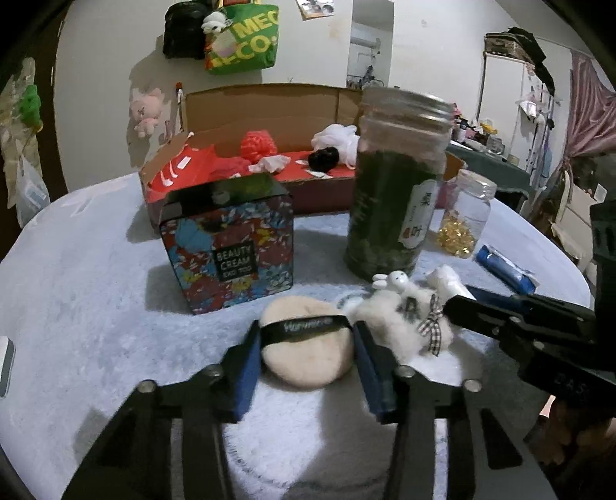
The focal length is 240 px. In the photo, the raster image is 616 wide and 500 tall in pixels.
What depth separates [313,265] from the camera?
0.17m

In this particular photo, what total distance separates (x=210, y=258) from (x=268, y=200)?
0.137 ft

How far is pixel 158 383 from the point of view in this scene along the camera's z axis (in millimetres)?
92

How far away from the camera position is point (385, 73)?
1028mm

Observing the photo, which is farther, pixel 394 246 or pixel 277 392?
pixel 394 246

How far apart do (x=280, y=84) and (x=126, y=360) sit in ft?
1.45

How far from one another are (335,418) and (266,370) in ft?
0.14

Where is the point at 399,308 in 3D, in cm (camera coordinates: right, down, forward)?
(5.3, 2.4, 13.0)

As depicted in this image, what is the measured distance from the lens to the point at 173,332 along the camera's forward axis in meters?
0.12

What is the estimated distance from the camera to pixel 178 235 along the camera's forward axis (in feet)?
0.32

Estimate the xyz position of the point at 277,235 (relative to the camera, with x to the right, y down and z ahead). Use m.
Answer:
(-0.017, -0.017, 0.124)

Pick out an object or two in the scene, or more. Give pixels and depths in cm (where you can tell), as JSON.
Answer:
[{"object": "open cardboard box", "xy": [262, 104], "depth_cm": 34.0}, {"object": "beige powder puff", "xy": [308, 361], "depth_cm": 10.1}, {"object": "white fluffy bunny toy", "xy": [400, 319], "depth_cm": 12.2}, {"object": "patterned tin", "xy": [231, 239], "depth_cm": 11.2}, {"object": "pale fluffy cloth", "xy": [77, 307]}]

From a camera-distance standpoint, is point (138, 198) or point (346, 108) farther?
point (346, 108)

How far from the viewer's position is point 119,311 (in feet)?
0.40

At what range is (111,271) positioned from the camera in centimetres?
14.7

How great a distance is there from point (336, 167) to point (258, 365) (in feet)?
1.06

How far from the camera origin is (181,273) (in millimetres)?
109

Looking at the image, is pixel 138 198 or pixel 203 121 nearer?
pixel 138 198
